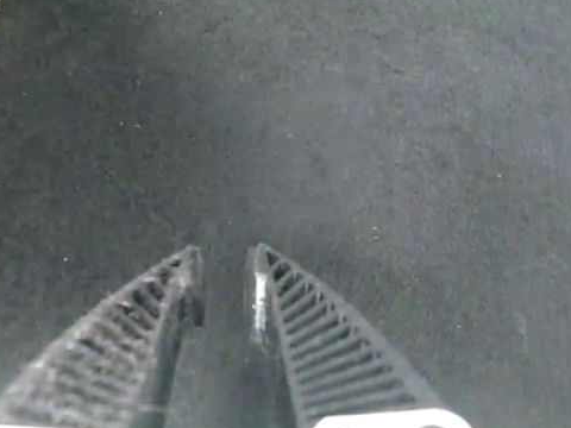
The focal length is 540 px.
3D distance between the point at (48,158) and the point at (290,169):
2.9 in
farther item, the point at (230,269) vs the point at (566,224):
The point at (566,224)
depth of the point at (7,151):
6.0 in
lens-to-point at (48,158) distance:
6.1 in
